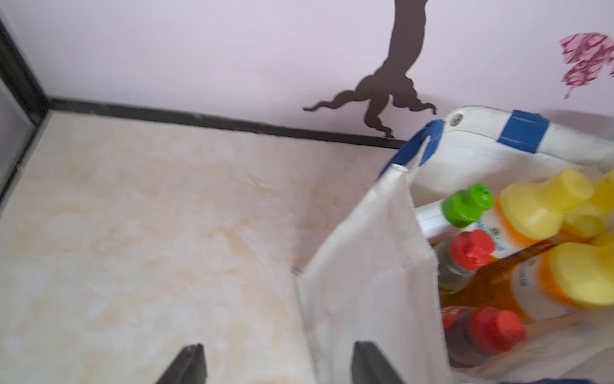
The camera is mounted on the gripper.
1. Which one is more distant from the lens: the spot at x=304, y=3 or the spot at x=574, y=12?
The spot at x=574, y=12
2. Which object lies further away from the lens, the spot at x=44, y=212 or the spot at x=195, y=122?
The spot at x=195, y=122
3. please estimate depth for the spot at x=323, y=273
0.349 meters
4. please estimate depth for the spot at x=428, y=73
0.543 meters
5. How far back from the lens is the spot at x=169, y=17?
0.407 meters
6. Estimate how far the spot at x=574, y=12 lies from the spot at x=44, y=212 in the physical scene.
0.793 meters
7. Compute the norm of the vector from the spot at x=195, y=122 to the spot at x=169, y=17.
0.168 meters
